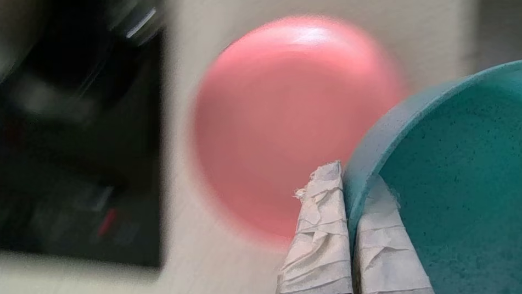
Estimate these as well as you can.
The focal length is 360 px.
Could a parallel gripper set to 11 cm close around the plate located at [286, 122]? no
Of the two, the teal bowl located at [511, 221] and the plate located at [286, 122], which one is farther back? plate
